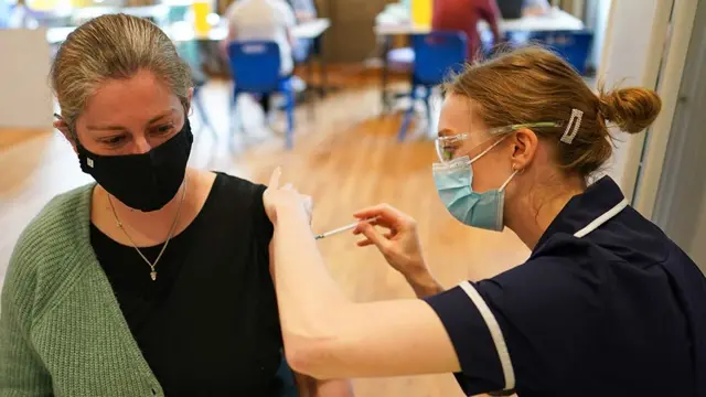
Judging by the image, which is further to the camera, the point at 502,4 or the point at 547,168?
the point at 502,4

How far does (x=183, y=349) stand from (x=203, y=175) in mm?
360

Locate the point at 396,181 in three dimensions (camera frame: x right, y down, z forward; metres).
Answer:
(0.27, -0.11, 3.88)

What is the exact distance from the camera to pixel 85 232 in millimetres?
1183

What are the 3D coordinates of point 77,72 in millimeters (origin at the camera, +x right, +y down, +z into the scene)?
(-461, -212, 1047)

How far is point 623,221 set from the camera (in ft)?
3.25

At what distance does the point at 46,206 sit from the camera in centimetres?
123

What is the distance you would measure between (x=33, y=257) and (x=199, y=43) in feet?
19.8

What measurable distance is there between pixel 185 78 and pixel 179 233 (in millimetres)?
300

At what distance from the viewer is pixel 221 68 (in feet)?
23.9

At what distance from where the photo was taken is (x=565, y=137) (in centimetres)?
105

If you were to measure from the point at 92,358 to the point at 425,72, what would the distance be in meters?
3.59

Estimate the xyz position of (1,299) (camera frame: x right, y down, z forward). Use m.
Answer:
(-0.67, 0.19, 1.18)

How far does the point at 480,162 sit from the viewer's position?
116 centimetres

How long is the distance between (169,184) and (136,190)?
0.06 m

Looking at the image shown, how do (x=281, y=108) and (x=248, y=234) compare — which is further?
(x=281, y=108)

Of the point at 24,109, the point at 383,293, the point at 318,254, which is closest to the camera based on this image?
the point at 318,254

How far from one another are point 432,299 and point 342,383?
0.46 meters

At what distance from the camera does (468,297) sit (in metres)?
0.83

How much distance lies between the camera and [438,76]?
4355 millimetres

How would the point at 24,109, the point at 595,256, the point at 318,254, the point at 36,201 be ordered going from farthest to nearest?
the point at 24,109
the point at 36,201
the point at 318,254
the point at 595,256

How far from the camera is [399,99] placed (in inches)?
230

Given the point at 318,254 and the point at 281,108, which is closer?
the point at 318,254
